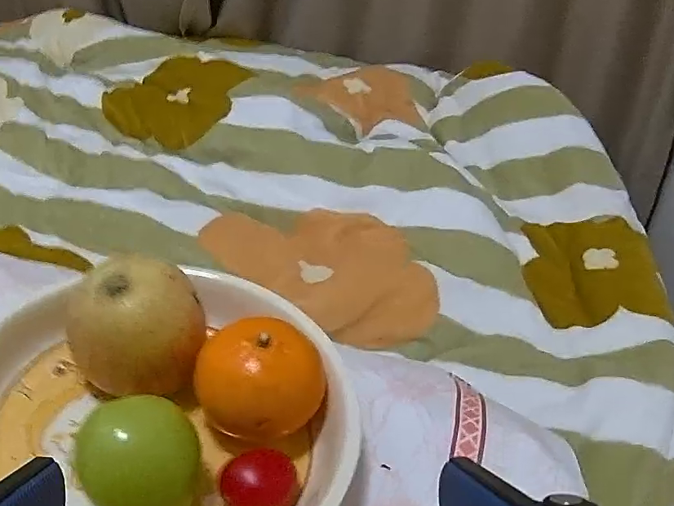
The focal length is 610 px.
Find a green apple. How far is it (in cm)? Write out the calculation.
Position in the image: (137, 459)
Opposite edges: (89, 499), (190, 420)
Size in the image = √((190 - 89)² + (499 - 420)²) = 128 px
Actual size ≈ 5.4 cm
Distance from the camera = focal length · actual size / size in the image = 610 · 5.4 / 128 = 25.7 cm
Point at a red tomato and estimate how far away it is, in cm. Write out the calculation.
Position in the image: (259, 484)
Opposite edges: (224, 501), (294, 466)
Size in the image = √((294 - 224)² + (501 - 466)²) = 78 px
Actual size ≈ 3.4 cm
Distance from the camera = focal length · actual size / size in the image = 610 · 3.4 / 78 = 26.6 cm
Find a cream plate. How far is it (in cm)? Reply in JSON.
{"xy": [333, 472], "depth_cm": 25.5}
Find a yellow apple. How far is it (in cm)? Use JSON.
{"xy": [135, 335], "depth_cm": 28.0}
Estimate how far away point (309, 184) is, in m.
0.785
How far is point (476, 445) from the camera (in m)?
0.298
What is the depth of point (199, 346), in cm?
29.7
